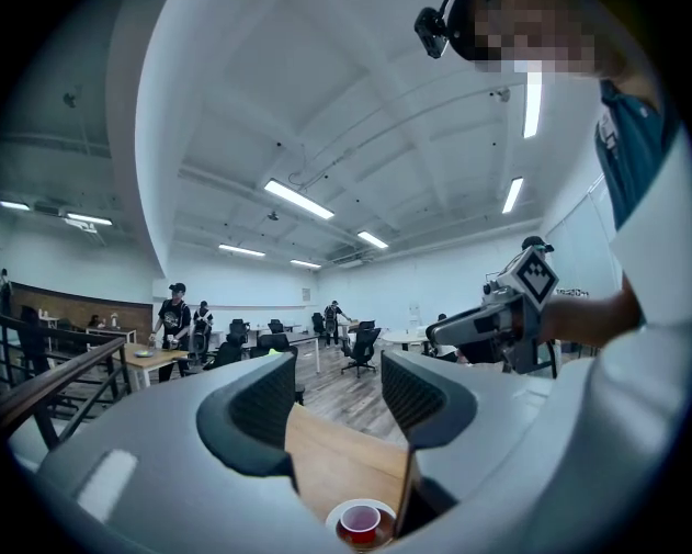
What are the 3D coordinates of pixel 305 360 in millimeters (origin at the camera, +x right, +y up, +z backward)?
(-1087, -2259, -4127)

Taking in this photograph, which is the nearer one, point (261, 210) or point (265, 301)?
point (261, 210)

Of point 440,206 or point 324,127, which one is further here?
point 440,206

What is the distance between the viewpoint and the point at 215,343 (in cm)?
416.8

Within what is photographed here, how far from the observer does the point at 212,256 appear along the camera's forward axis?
4.51 m

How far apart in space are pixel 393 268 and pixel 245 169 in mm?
5123

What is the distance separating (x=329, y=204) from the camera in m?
3.84

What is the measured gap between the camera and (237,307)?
500.3cm

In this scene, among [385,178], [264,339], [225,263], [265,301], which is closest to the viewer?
[264,339]

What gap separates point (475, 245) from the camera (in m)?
4.23

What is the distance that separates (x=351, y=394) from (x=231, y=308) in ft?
15.68

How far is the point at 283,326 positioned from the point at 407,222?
5438mm

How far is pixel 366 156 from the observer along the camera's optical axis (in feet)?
8.49

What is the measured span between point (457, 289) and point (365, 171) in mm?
4075

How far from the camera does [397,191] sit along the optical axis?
11.732ft

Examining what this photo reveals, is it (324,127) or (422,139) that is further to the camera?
(422,139)

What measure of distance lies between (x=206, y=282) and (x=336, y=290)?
464.8cm

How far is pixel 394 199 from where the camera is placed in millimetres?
3852

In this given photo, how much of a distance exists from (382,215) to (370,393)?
4.15 metres

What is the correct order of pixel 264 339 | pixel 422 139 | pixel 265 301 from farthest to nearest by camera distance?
pixel 265 301 → pixel 422 139 → pixel 264 339

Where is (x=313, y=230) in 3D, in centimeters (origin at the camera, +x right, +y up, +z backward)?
(-99.0, 139.3, -482.5)

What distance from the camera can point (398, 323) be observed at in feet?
17.43

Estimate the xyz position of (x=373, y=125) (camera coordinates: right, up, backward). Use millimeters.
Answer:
(434, 2329, -1997)
